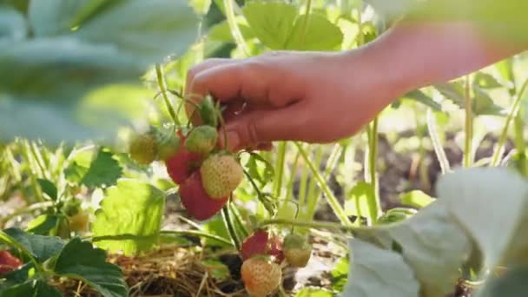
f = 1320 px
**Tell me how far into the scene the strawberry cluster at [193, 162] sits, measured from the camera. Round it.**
Around 79 cm.

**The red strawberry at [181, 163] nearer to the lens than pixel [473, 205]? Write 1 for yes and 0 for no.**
0

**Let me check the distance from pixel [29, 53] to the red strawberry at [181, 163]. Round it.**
Around 26 cm.

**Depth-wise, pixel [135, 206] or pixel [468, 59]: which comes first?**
Pixel [468, 59].

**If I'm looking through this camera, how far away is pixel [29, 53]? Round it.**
Around 54 cm.

